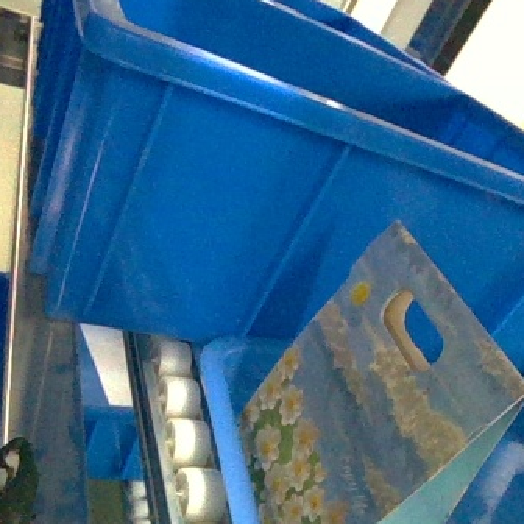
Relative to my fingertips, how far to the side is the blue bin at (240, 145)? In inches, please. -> Taken left-right from the claw, the blue bin at (240, 145) is located 0.4 inches left.
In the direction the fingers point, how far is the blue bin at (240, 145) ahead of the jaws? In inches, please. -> Along where the gripper points, the separation between its tips and the blue bin at (240, 145) is 9.5 inches.
